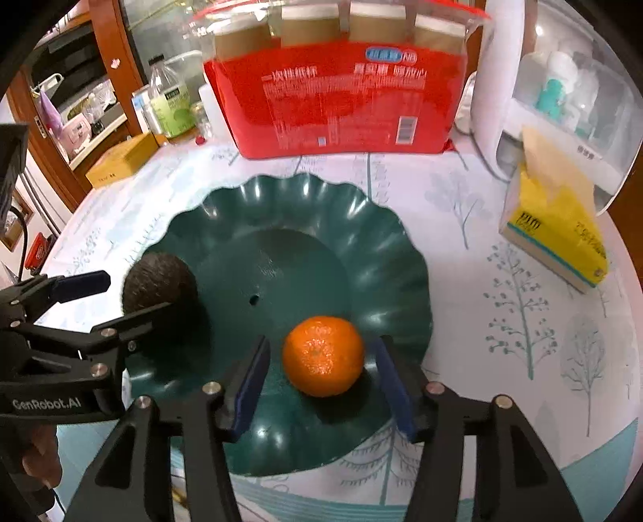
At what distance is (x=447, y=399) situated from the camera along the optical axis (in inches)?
2.66

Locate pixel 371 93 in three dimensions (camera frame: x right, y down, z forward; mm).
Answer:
(50, -186, 196)

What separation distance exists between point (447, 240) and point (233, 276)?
185 mm

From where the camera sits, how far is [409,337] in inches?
5.40

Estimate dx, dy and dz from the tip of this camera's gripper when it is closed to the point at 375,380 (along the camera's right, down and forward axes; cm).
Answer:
(2.9, 2.4, 0.2)

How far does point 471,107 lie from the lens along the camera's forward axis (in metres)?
0.254

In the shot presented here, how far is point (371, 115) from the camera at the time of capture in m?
0.222

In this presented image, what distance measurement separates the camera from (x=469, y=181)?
0.788 ft

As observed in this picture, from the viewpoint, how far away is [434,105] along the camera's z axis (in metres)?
0.201

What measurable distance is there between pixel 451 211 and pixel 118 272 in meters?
0.371

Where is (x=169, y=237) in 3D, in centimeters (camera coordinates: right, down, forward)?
(-14.5, -3.7, 19.8)

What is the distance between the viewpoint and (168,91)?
269mm

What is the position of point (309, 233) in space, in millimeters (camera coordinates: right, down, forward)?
(-11, -35, 201)

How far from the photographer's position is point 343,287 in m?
0.174

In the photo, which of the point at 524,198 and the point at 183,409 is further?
the point at 524,198

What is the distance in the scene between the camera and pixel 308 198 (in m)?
0.211

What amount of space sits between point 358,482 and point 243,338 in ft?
0.410

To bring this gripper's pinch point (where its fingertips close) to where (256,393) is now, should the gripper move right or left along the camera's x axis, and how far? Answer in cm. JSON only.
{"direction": "left", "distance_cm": 2.8}

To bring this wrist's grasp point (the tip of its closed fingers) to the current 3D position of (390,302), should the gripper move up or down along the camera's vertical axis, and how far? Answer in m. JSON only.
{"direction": "up", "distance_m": 0.019}

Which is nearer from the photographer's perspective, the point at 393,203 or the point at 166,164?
the point at 393,203

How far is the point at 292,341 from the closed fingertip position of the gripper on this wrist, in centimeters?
1.7

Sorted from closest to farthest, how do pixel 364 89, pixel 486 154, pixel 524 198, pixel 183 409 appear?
pixel 183 409 → pixel 524 198 → pixel 364 89 → pixel 486 154

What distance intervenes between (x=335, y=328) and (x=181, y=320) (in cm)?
10.2

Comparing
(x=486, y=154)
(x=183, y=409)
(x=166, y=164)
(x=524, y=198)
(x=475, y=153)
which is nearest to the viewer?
(x=183, y=409)

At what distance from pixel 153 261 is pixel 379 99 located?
0.253 meters

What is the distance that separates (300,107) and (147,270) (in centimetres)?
21.3

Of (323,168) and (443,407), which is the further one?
(323,168)
